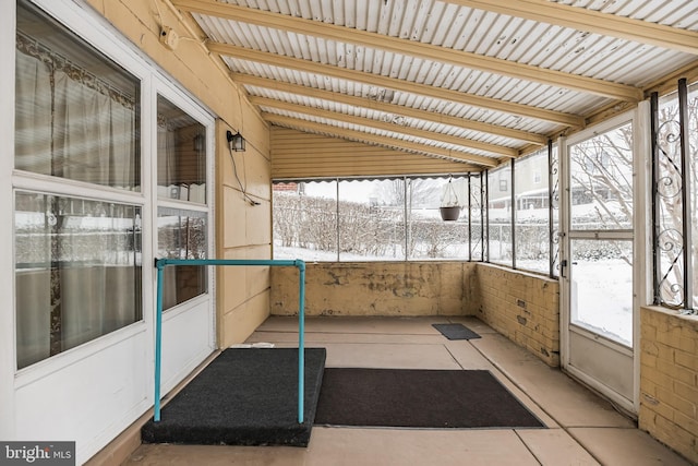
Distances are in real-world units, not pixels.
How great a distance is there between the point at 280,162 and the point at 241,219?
2178 millimetres

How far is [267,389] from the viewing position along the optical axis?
9.69ft

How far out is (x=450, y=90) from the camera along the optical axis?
379 cm

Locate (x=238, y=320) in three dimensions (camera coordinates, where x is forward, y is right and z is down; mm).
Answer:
(4508, -1539, 1213)

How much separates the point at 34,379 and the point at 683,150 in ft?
14.6

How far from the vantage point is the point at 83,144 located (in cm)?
206

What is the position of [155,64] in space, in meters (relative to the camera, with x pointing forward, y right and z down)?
(2.70, -1.61, -1.40)

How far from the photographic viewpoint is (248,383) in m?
3.06

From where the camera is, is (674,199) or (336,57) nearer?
(674,199)

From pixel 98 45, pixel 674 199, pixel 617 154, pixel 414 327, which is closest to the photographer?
pixel 98 45

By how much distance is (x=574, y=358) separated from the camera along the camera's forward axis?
144 inches

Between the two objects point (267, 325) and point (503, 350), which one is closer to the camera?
point (503, 350)

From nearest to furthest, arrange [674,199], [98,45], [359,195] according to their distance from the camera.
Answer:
[98,45]
[674,199]
[359,195]

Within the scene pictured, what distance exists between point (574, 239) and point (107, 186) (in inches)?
176

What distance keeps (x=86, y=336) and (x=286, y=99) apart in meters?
4.20

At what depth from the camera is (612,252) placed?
316 centimetres

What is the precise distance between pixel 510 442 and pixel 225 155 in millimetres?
4163

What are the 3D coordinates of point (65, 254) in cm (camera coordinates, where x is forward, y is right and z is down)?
(191, -167, 13)

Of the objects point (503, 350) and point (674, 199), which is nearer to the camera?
point (674, 199)

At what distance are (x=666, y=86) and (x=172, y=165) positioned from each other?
434 cm

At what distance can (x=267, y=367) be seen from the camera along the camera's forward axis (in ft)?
11.4

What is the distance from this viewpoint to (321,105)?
514cm

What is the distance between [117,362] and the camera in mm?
2285
